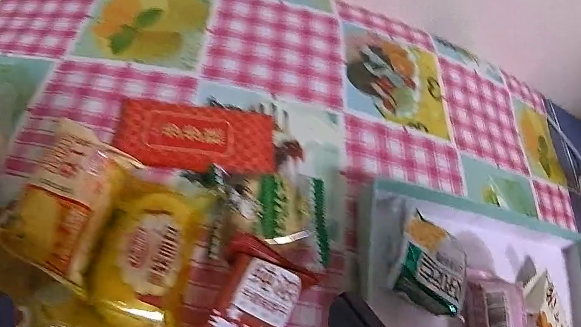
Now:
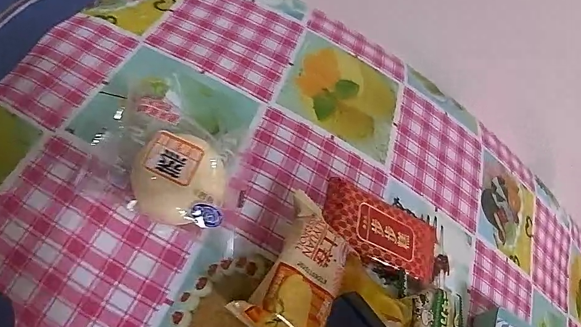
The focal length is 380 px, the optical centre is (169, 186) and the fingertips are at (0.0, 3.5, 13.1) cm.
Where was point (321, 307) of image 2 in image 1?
[67, 217]
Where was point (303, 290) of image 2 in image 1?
[47, 204]
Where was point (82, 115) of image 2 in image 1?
out of view
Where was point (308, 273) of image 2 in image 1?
[52, 187]
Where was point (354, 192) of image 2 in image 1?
[142, 105]
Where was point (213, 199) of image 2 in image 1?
out of view
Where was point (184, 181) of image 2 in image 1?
out of view
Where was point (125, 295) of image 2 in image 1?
out of view
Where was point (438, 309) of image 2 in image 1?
[269, 197]
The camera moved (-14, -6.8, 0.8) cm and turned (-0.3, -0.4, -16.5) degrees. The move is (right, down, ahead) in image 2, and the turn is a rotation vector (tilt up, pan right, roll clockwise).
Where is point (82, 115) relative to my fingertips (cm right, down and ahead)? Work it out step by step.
Same point in image 1: out of view, so can't triangulate
Depth ≈ 27.2 cm
Right of the camera ≈ -6.4 cm
Down from the camera ≈ -5.3 cm
From the fingertips = (right, down, depth) - fingertips = (-6.4, -5.3, 27.2) - (0.0, 3.5, 13.1) = (-6.4, -8.8, 14.1) cm
If I closed now, would that point be between the fingertips? no
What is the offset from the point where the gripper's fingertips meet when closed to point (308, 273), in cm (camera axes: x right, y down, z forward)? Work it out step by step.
Same point in image 1: (52, 187)
Lens distortion: small
Corrected for the turn = (52, 187) rotated by (0.3, 0.4, 16.5) degrees = (60, 152)
Shift in x = 60 - 308 = -248 px
Pixels from centre = 60 - 169 = -109 px
Depth = (focal length × move right - pixels from centre × move ahead) / shift = (380 × (-14) - (-109) × 0.8) / (-248) = (-5320 - (-87.2)) / (-248) = -5232.8 / (-248) = 21.1 cm
Right of the camera ≈ 8.3 cm
Down from the camera ≈ 5.2 cm
From the fingertips = (right, down, depth) - fingertips = (8.3, 5.2, 21.1) - (0.0, 3.5, 13.1) = (8.3, 1.7, 8.0) cm
If I closed now, would that point be between the fingertips? no
